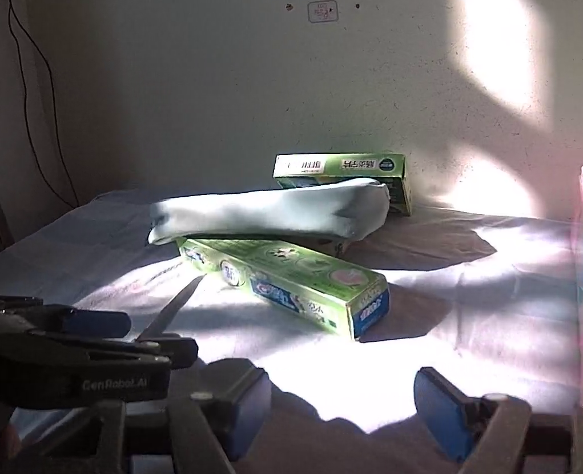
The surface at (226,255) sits 12.7 inches from the camera.
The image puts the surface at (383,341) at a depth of 9.9 inches.
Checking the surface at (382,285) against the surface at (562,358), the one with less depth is the surface at (562,358).
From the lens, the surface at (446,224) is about 15.5 inches away.
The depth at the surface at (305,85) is 17.9 inches.
